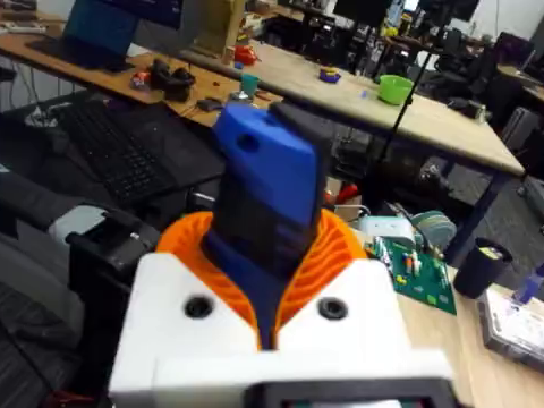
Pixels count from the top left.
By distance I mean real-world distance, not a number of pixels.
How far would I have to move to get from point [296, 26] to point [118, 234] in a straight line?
4.89 metres
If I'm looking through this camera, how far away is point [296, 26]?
4.79 metres
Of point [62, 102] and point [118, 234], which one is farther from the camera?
Point [62, 102]
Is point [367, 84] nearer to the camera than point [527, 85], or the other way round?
Point [367, 84]
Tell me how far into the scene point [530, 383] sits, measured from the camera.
0.67 metres
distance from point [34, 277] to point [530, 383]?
0.73 metres
